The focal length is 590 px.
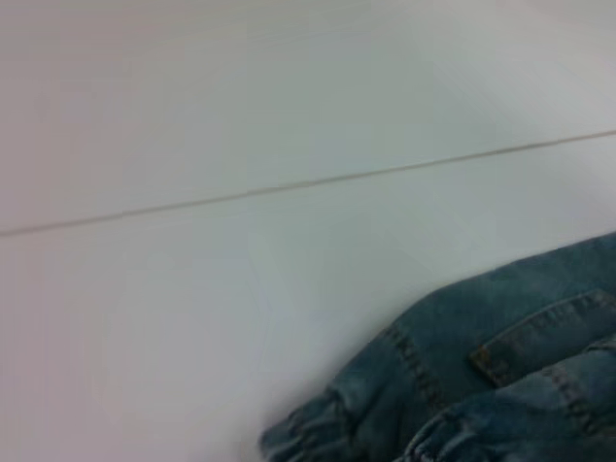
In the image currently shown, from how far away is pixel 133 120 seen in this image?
1.445ft

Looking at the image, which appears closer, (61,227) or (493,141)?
(61,227)

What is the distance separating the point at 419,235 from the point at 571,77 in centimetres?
30.8

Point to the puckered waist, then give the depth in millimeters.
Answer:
(309, 430), 259 millimeters

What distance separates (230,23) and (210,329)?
1.199ft

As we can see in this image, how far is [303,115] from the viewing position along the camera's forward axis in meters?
0.475

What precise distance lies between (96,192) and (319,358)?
18.1cm

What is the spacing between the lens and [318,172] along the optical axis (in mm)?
424

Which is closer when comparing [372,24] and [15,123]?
[15,123]

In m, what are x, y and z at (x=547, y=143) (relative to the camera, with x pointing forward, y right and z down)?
(0.492, 0.196, -0.072)

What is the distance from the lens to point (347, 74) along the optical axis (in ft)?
1.751

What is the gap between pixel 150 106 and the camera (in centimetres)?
45.7

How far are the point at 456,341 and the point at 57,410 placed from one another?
0.199 m

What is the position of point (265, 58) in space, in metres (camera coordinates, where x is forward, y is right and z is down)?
(0.536, -0.038, -0.156)

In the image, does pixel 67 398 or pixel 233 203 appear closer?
pixel 67 398

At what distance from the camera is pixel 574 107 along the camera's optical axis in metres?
0.542

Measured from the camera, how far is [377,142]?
0.462 meters

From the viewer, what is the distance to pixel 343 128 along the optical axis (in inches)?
18.48
